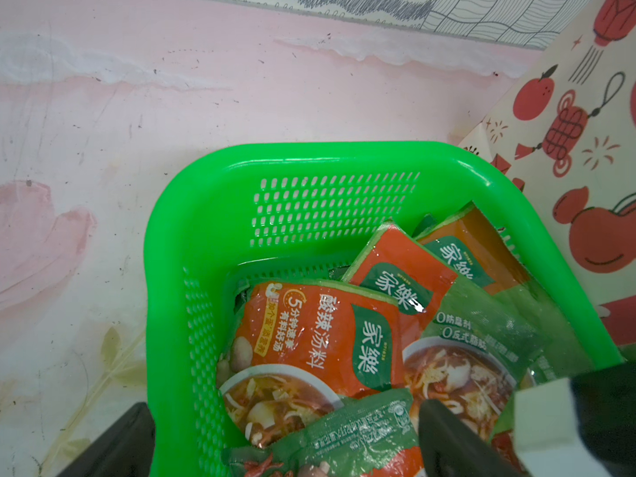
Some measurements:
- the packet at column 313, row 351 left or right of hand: right
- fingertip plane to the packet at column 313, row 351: 75 millimeters
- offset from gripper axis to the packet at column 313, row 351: right 17 millimeters, down 47 millimeters
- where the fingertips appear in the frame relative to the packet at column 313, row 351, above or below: below
